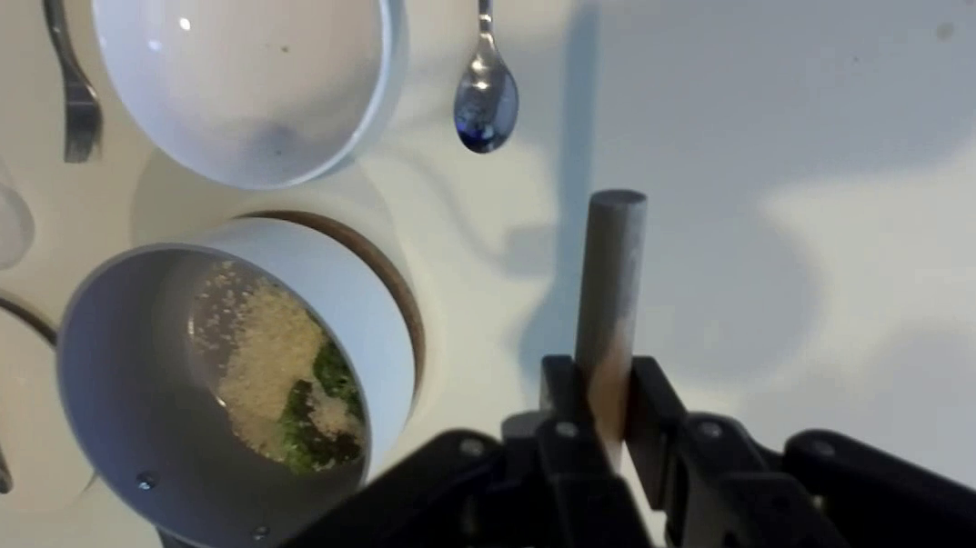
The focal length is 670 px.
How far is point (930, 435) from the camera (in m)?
0.427
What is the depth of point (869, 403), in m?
0.428
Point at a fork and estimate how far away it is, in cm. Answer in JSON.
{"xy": [85, 116], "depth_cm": 46.5}
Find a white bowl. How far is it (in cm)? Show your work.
Position in the image: (250, 78)
Opposite edges: (118, 94), (387, 94)
Size in pixels = 387 − 118 = 269 px
True size ≈ 16.4 cm
Depth = focal length × true size ÷ size in pixels = 670 × 16.4 ÷ 269 = 40.8 cm
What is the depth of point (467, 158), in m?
0.421
